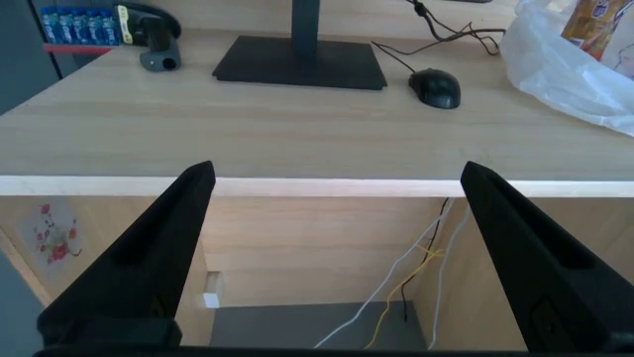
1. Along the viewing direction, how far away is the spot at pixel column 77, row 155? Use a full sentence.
The spot at pixel column 77, row 155 appears at a camera distance of 265 millimetres.
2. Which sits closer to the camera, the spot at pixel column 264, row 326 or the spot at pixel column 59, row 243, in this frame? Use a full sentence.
Of the spot at pixel column 264, row 326 and the spot at pixel column 59, row 243, the shallower in depth is the spot at pixel column 59, row 243.
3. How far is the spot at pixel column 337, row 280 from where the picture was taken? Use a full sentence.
Relative to the camera, the spot at pixel column 337, row 280 sits at a depth of 1125 millimetres.
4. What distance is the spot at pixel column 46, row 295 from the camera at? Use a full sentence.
The distance from the camera to the spot at pixel column 46, row 295 comes out to 372 millimetres.
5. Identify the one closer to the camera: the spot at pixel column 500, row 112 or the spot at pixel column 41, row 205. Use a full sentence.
Between the spot at pixel column 500, row 112 and the spot at pixel column 41, row 205, the one more in the foreground is the spot at pixel column 41, row 205.
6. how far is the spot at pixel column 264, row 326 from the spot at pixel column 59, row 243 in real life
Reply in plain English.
Straight-line distance, the spot at pixel column 59, row 243 to the spot at pixel column 264, row 326: 857 millimetres.
